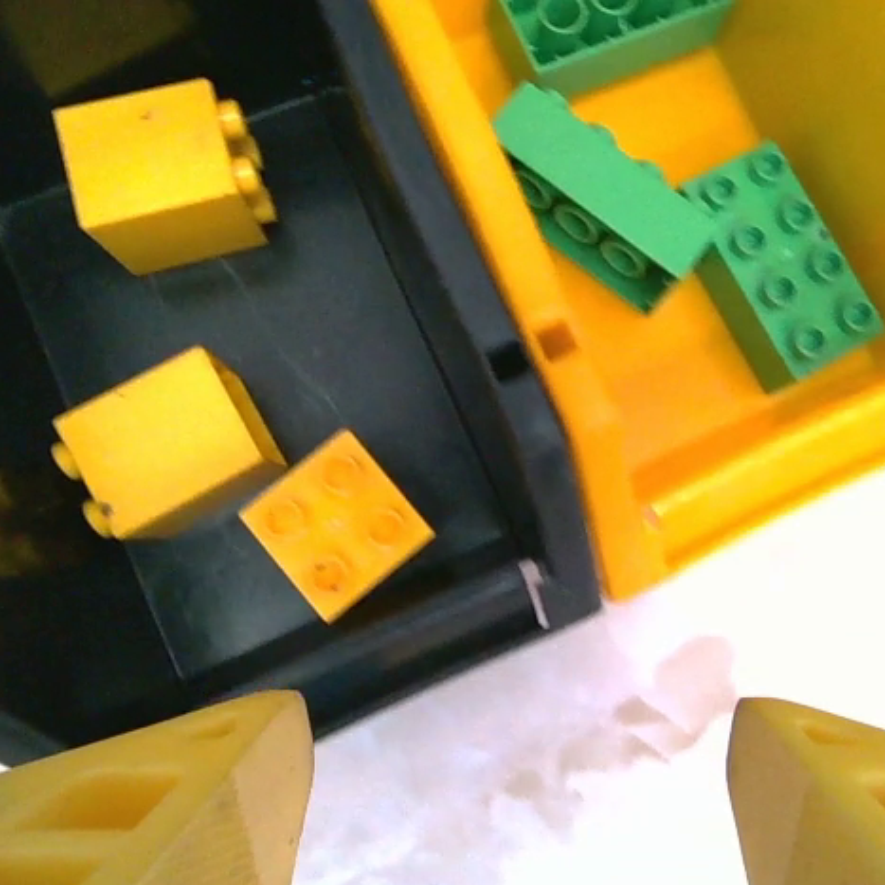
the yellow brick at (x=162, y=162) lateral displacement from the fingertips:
Left by 8.9 centimetres.
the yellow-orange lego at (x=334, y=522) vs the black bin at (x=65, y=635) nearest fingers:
The yellow-orange lego.
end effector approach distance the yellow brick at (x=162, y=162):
12.6 centimetres.
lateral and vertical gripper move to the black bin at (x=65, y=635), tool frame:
Left by 9.7 centimetres and down by 3.1 centimetres.
